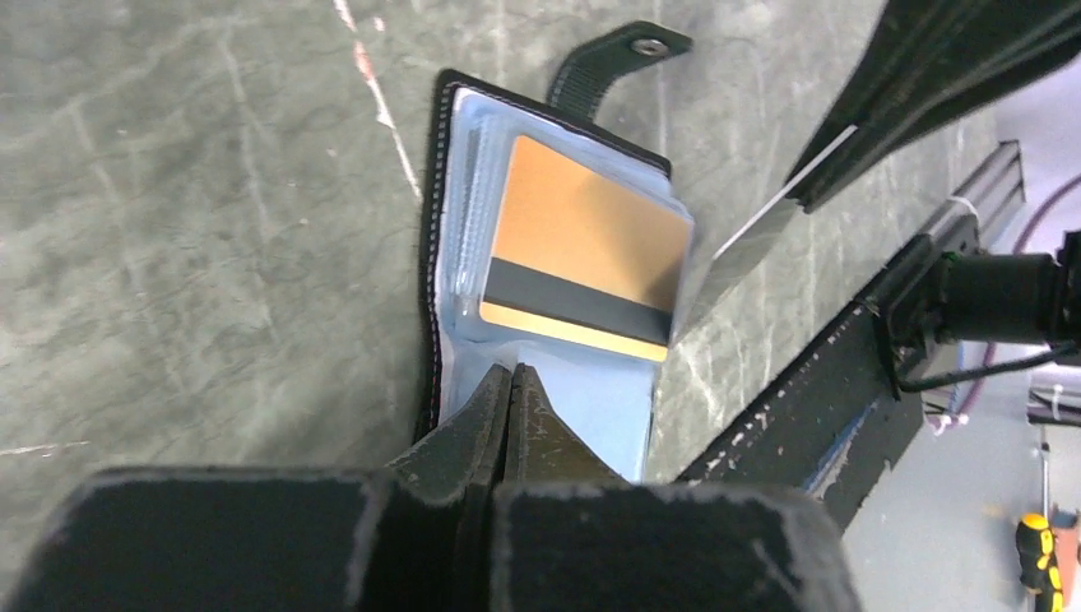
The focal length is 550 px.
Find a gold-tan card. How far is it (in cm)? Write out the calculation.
Location: (590, 242)
Edge pixels: (569, 340), (605, 177)
Span in pixels = sqrt((605 - 569)**2 + (340 - 177)**2) = 167 px
Actual span ~ 5.4 cm
Depth = focal length * actual span / span in pixels = 550 * 5.4 / 167 = 17.8 cm
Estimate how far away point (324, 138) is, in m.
0.14
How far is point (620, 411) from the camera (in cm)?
19.7
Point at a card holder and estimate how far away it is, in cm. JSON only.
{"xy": [557, 235], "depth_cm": 16.7}
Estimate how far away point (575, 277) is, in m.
0.17
